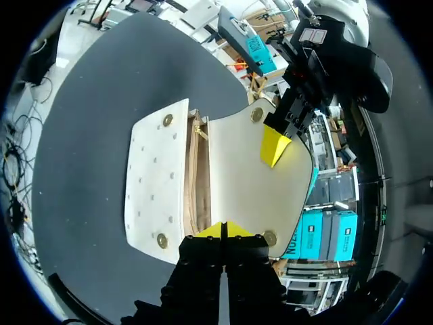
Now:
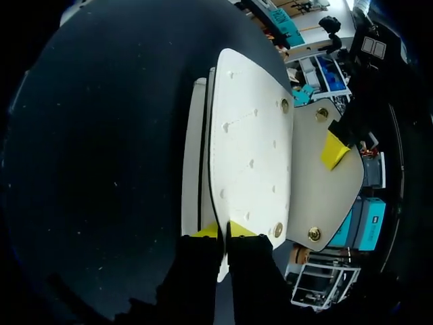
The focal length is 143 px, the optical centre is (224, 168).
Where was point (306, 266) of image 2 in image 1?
[291, 282]
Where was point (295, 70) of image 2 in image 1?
[273, 94]
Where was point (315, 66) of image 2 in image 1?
hidden
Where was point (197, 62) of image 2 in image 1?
hidden
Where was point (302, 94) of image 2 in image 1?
hidden
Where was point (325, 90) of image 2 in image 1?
hidden
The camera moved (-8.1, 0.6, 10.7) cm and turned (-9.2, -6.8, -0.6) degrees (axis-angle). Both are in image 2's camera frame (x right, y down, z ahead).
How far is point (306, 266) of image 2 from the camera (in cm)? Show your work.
In image 1: (291, 282)
Lens distortion: too large to triangulate
Depth ~ 199.9 cm
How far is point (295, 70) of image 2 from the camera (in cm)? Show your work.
In image 1: (273, 94)
Lens distortion: too large to triangulate
Depth ~ 245.7 cm
